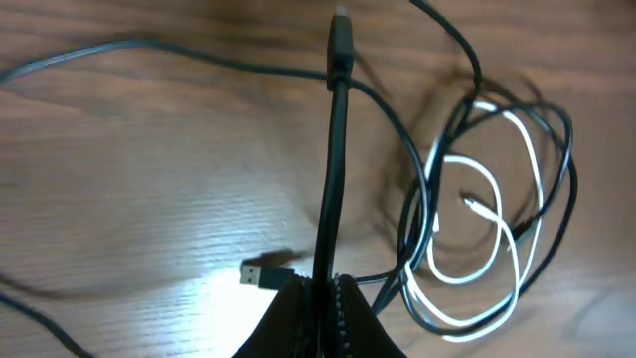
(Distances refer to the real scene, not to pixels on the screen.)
Q: How far apart, point to point, are the spot at pixel (425, 146) and the spot at pixel (62, 28)? Tell me briefly.
A: Estimated: 21.9 cm.
Q: Depth-wise, the spot at pixel (340, 105) or the spot at pixel (62, 28): which comes first? Answer in a sentence.
A: It looks like the spot at pixel (340, 105) is nearer.
Q: Using depth, how far is the spot at pixel (340, 105) from the spot at pixel (356, 340)? Tell me briefly.
A: Roughly 6.1 cm.
Q: distance from the spot at pixel (361, 244) to the spot at pixel (193, 84)? Answer in a sentence.
A: It's about 14.7 cm.
Q: Which of these is closer to the viewer: the spot at pixel (356, 340) or the spot at pixel (193, 84)? Answer in a sentence.
A: The nearer one is the spot at pixel (356, 340).
Q: What's the camera's distance to the spot at pixel (425, 146)? Answer in a sentence.
A: I'd say 22.3 cm.
Q: With the spot at pixel (281, 31) as zero, what's the depth of the spot at pixel (361, 244)? Answer in a sentence.
A: It's 3.8 cm deeper.
